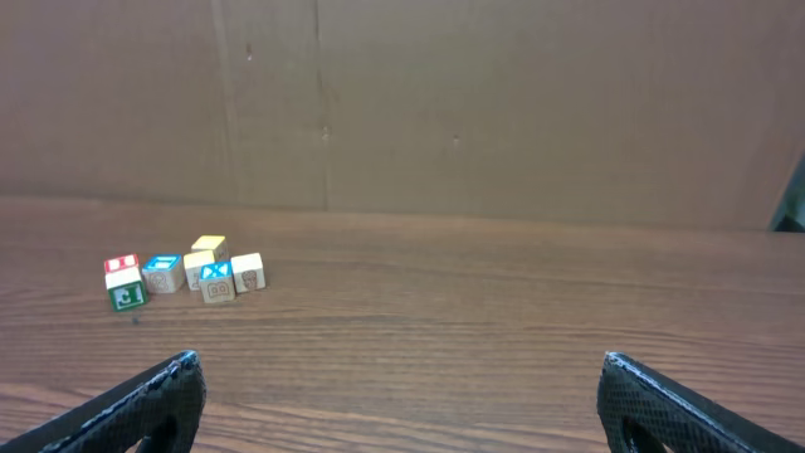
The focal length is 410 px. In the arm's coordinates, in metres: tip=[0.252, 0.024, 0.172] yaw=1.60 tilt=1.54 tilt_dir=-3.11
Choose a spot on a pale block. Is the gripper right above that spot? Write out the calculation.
Pale block: pixel (164, 269)
Spot straight below the gripper: below the picture
Offset right in the picture ~ -0.249 m
Offset up in the picture ~ 0.289 m
Picture right, in the arm's axes = (cos(yaw), sin(yaw)) = (cos(1.60), sin(1.60)) = (-0.029, 1.000)
Picture up, in the arm's axes = (-sin(yaw), cos(yaw)) = (-1.000, -0.029)
Move = offset right * picture right + offset up * picture up = -0.249 * (-0.029, 1.000) + 0.289 * (-1.000, -0.029) = (-0.282, -0.257) m
Target = tip + move = (0.252, 0.024) + (-0.282, -0.257) = (-0.030, -0.233) m
Length of the move = sqrt((-0.282)**2 + (-0.257)**2) = 0.382 m
Lined up (within 0.02 m)? 0.382 >= 0.02, so no
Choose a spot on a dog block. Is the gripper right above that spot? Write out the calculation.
Dog block: pixel (247, 263)
Spot straight below the gripper: below the picture
Offset right in the picture ~ -0.166 m
Offset up in the picture ~ 0.306 m
Picture right, in the arm's axes = (cos(yaw), sin(yaw)) = (cos(1.60), sin(1.60)) = (-0.029, 1.000)
Picture up, in the arm's axes = (-sin(yaw), cos(yaw)) = (-1.000, -0.029)
Move = offset right * picture right + offset up * picture up = -0.166 * (-0.029, 1.000) + 0.306 * (-1.000, -0.029) = (-0.301, -0.175) m
Target = tip + move = (0.252, 0.024) + (-0.301, -0.175) = (-0.049, -0.151) m
Length of the move = sqrt((-0.301)**2 + (-0.175)**2) = 0.348 m
Lined up (within 0.02 m)? 0.348 >= 0.02, so no
